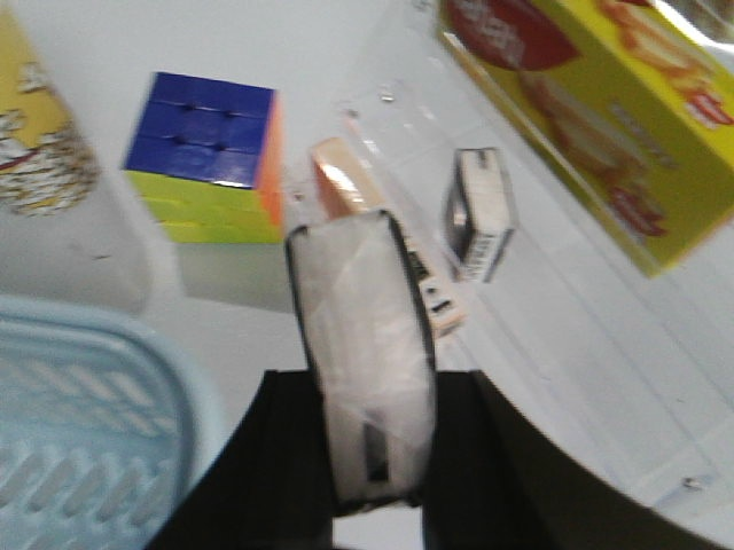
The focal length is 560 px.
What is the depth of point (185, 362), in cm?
22.4
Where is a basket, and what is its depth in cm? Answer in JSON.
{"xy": [79, 413], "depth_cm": 32.9}
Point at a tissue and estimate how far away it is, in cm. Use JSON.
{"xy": [364, 343], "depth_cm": 9.3}
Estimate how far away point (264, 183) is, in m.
0.39
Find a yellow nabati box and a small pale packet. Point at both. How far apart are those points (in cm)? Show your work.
Yellow nabati box: at (596, 103), depth: about 26.6 cm
Small pale packet: at (478, 211), depth: about 30.8 cm
Offset across the image: about 6.5 cm
Depth offset = 30.8 - 26.6 = 4.2 cm
Distance = sqrt(offset across the image^2 + depth offset^2) = sqrt(6.5^2 + 4.2^2) = 7.7 cm
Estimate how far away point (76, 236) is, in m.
0.45
